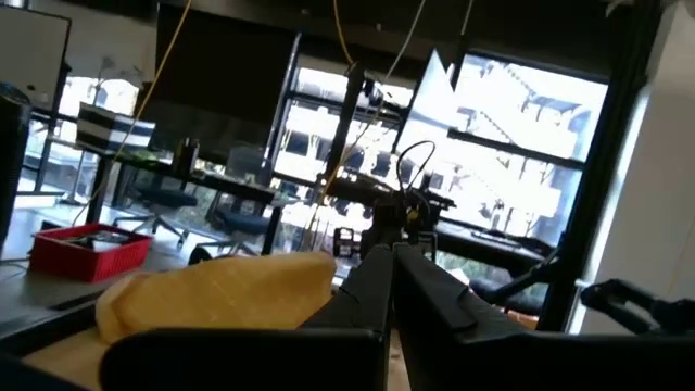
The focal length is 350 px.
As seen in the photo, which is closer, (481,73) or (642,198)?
(642,198)

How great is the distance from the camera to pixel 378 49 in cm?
314.4

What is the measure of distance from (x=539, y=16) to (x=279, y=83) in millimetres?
2288

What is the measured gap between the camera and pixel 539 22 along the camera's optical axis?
2929 mm

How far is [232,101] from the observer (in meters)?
3.15

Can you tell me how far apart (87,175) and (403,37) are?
335.1 cm

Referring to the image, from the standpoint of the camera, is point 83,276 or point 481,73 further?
point 481,73

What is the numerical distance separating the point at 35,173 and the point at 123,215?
105.6 cm

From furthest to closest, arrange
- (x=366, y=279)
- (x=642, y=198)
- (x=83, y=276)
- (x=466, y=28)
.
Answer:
(x=466, y=28), (x=83, y=276), (x=642, y=198), (x=366, y=279)

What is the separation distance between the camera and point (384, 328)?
0.199 feet

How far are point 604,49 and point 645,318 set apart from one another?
2799mm

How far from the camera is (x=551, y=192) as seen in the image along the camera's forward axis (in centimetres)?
305.5

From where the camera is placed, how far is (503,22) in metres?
2.95

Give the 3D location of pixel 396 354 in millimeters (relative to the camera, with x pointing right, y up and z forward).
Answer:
(80, -268, 600)

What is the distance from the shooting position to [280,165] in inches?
126.54

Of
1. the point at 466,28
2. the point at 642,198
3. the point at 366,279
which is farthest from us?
the point at 466,28

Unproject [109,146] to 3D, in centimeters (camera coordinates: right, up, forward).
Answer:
(-149.2, 32.5, 215.3)

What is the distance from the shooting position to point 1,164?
128.3 centimetres

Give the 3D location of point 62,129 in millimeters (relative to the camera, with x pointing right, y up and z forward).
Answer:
(-2638, 630, 3183)

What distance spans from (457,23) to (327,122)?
143.8 cm

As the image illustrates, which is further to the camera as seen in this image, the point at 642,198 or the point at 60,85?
the point at 60,85

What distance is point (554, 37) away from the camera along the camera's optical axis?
9.584ft

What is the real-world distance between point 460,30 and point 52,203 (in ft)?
13.54
